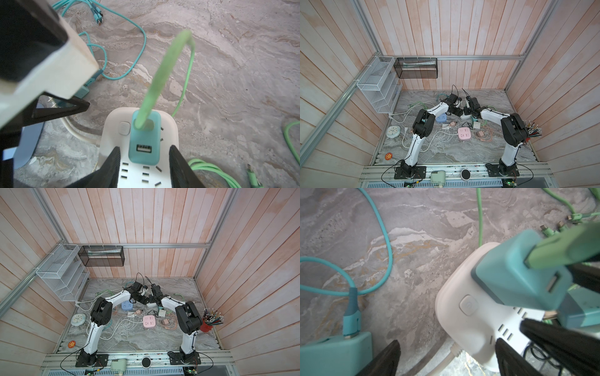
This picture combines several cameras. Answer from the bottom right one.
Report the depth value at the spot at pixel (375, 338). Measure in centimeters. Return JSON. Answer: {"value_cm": 10.4}
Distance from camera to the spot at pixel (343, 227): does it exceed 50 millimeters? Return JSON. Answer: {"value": true}
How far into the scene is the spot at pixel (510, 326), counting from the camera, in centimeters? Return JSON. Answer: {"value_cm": 10.2}
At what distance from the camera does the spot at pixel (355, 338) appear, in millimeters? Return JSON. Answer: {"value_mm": 83}
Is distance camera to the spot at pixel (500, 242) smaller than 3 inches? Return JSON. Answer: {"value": false}
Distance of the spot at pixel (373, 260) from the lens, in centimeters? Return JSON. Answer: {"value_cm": 10.9}
